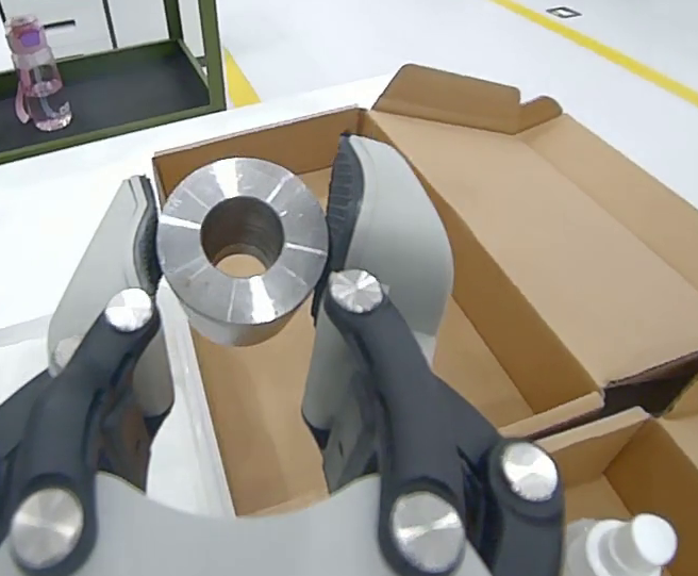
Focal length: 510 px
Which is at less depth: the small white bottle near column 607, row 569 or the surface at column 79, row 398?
The surface at column 79, row 398 is in front.

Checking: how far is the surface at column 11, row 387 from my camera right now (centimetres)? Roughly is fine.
Roughly 32 centimetres from the viewpoint.

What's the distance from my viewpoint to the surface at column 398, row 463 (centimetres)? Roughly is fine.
About 7 centimetres from the camera.

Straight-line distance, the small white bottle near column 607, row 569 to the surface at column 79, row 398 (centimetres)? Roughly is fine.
That's roughly 21 centimetres.

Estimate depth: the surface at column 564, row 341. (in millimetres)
I'd estimate 335 millimetres.

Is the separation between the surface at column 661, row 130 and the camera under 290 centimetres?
yes

